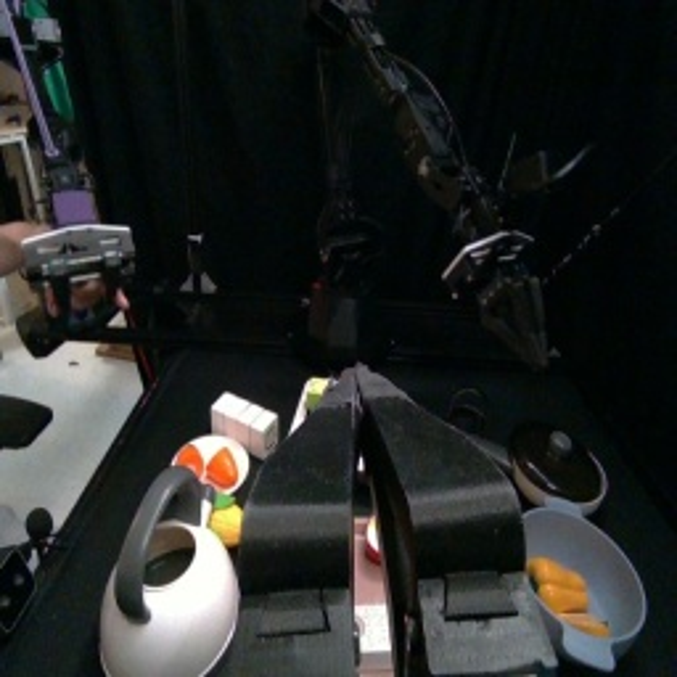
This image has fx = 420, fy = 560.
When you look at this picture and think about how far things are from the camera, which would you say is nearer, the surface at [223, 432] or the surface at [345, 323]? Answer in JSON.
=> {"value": "surface at [223, 432]"}
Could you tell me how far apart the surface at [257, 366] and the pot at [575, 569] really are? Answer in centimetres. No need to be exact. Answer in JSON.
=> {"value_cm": 50}
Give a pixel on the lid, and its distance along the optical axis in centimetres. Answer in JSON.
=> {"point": [559, 464], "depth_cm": 52}
